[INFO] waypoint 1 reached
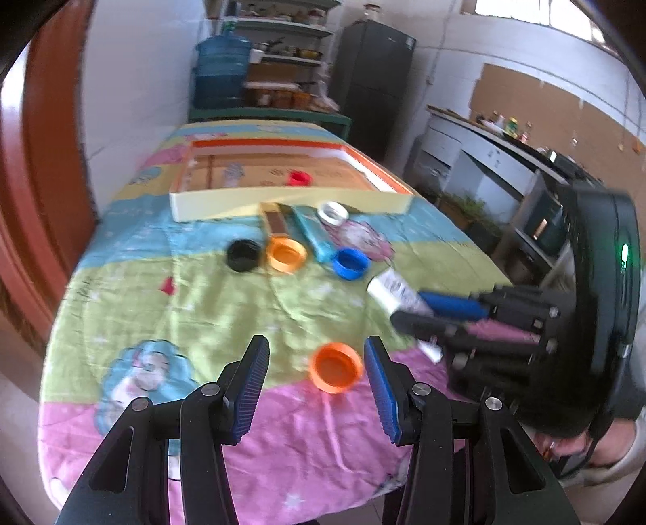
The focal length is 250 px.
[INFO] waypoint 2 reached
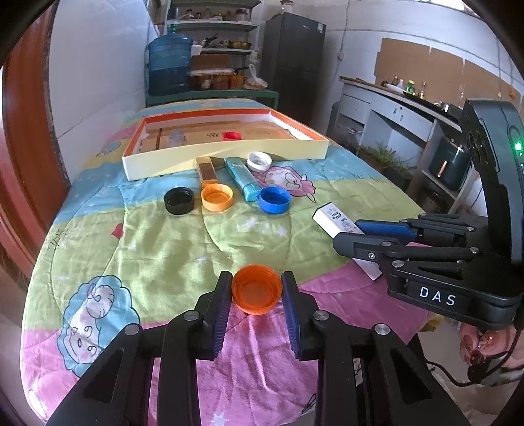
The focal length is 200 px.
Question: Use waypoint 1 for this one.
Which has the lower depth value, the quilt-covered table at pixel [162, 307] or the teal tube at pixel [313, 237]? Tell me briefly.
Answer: I'd say the quilt-covered table.

